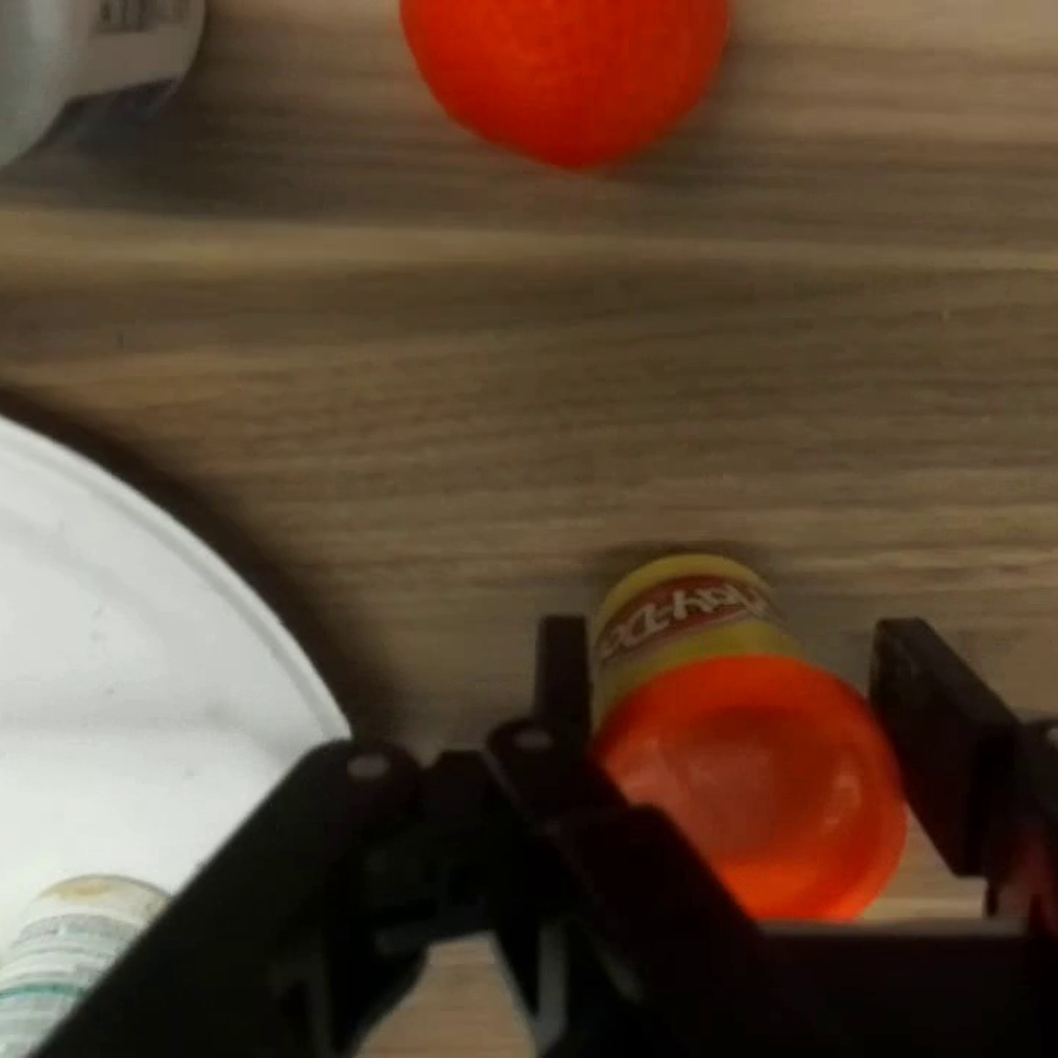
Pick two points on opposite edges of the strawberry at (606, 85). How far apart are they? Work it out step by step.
Real span: about 3.8 cm
Edges: (428, 85), (710, 85)
Apparent span = 710 - 428 = 282 px
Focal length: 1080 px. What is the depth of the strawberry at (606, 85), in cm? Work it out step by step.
Distance = focal length * real span / apparent span = 1080 * 3.8 / 282 = 14.6 cm
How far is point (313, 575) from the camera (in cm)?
21.6
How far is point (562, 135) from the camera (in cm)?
13.7
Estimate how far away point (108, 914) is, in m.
0.24
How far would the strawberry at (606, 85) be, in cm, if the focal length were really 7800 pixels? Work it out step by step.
Distance = focal length * real span / apparent span = 7800 * 3.8 / 282 = 105.1 cm
